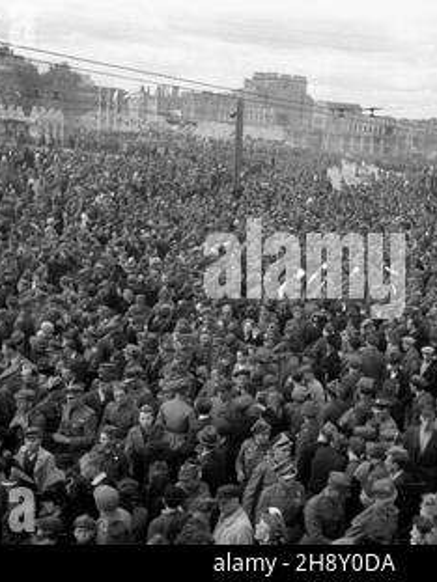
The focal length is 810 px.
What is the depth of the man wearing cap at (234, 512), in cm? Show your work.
Edges: (232, 484), (232, 545)
Actual size ≈ 38.6 cm
Apparent size = 545 - 484 = 61 px
Depth = focal length · actual size / apparent size = 810 · 38.6 / 61 = 512.6 cm
